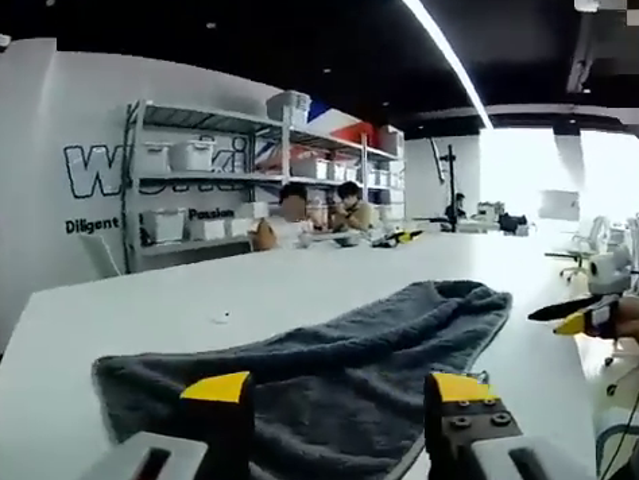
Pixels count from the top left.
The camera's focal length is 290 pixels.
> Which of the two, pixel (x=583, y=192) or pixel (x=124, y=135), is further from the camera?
pixel (x=583, y=192)
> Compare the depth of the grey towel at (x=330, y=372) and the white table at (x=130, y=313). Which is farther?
white table
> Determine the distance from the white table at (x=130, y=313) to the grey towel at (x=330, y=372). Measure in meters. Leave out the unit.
0.47
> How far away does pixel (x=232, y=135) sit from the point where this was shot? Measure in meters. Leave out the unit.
2.95
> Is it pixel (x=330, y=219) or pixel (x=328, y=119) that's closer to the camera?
pixel (x=330, y=219)
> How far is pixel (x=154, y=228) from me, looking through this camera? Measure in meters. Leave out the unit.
2.02
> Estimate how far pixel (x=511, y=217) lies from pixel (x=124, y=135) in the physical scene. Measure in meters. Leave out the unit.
4.57
